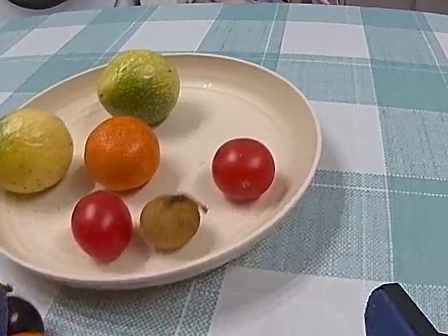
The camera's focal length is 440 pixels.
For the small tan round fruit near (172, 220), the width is 0.026 m.
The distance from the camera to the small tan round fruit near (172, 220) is 0.188 m.
